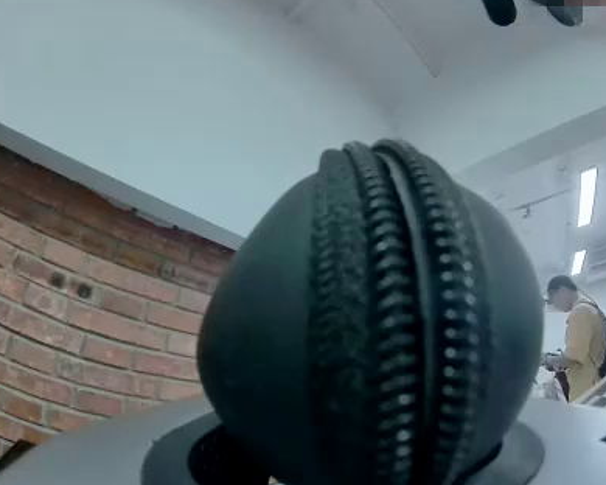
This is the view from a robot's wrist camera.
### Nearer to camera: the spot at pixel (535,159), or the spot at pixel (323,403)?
the spot at pixel (323,403)

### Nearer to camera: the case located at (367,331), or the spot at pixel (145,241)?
the case located at (367,331)

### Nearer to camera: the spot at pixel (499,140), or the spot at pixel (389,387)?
the spot at pixel (389,387)

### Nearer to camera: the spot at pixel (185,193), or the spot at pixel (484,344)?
the spot at pixel (484,344)

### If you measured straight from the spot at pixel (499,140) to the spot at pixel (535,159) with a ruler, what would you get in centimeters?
21.0 cm

